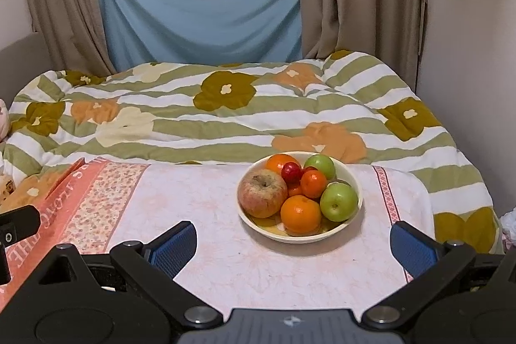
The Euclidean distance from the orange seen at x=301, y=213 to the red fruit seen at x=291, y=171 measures 0.068 m.
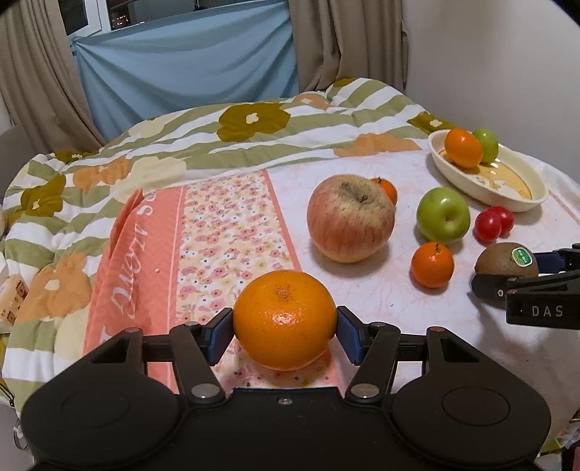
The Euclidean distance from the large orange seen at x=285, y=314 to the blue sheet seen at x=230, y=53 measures 1.489 m.
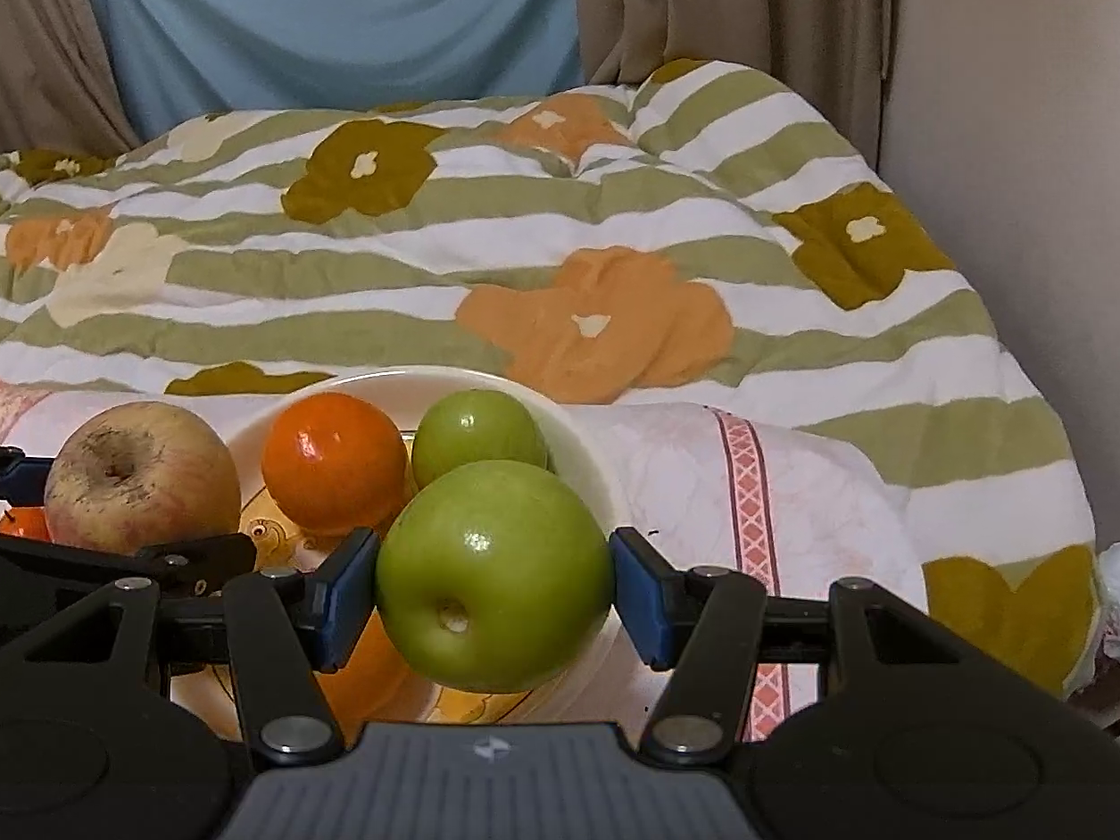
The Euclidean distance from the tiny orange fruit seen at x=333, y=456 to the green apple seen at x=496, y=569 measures 0.159 m.
